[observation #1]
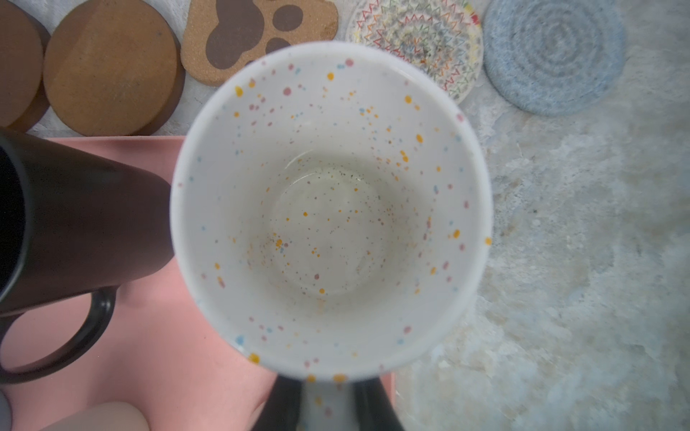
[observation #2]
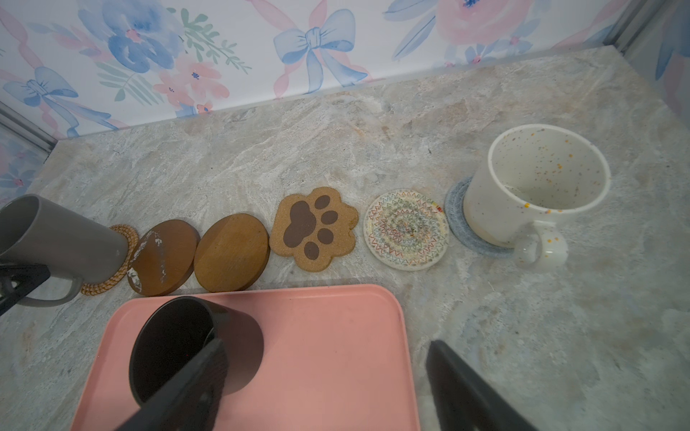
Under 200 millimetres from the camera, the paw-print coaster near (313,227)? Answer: No
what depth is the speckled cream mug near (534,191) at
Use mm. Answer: Around 276 millimetres
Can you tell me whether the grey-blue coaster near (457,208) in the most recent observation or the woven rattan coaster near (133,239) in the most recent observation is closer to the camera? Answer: The grey-blue coaster
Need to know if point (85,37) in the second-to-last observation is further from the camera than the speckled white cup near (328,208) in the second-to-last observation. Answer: Yes
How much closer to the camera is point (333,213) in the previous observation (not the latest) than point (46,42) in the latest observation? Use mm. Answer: 278 millimetres
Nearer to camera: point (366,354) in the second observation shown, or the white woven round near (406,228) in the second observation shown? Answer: Point (366,354) in the second observation shown
